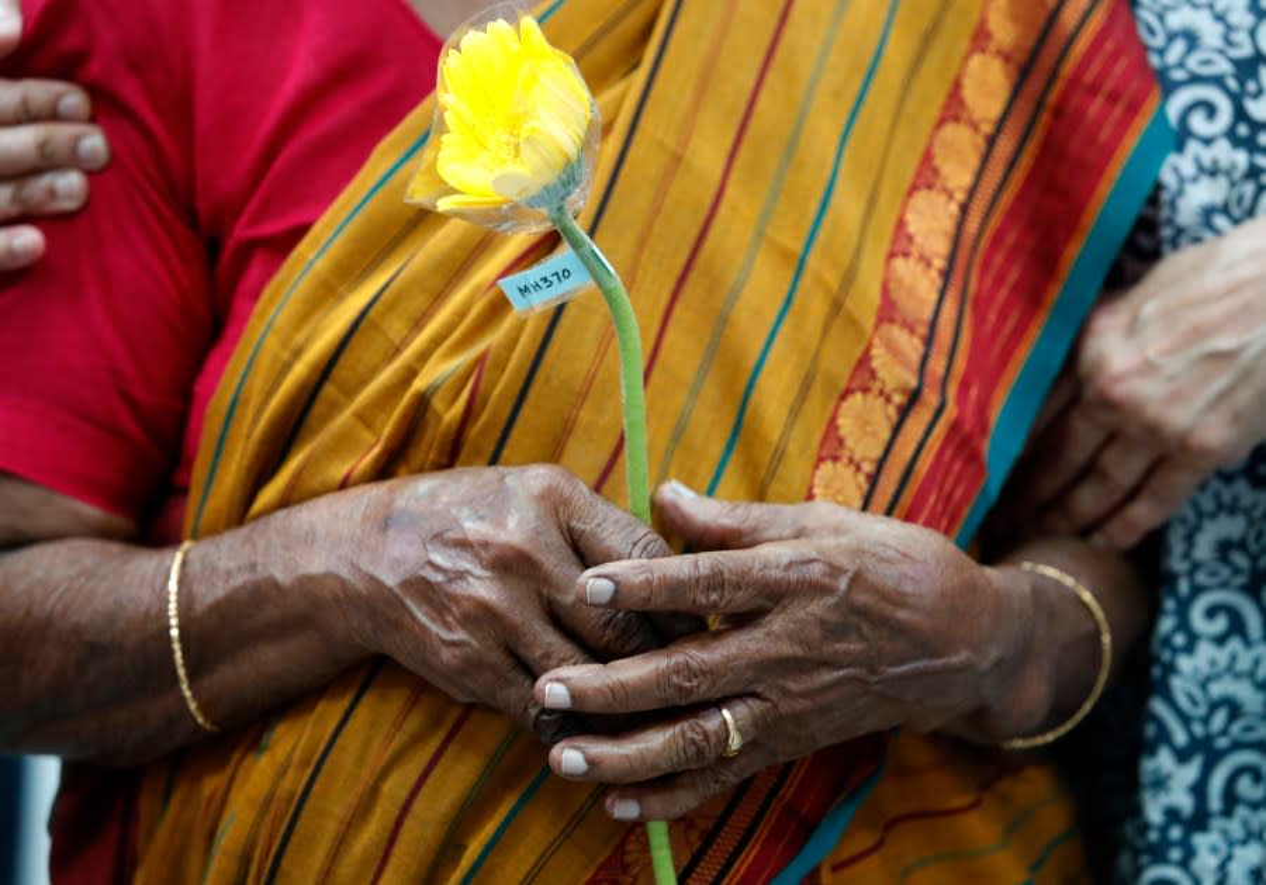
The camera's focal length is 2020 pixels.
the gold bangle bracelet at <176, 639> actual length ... 2.8in
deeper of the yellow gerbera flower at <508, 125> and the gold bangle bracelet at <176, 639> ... the gold bangle bracelet
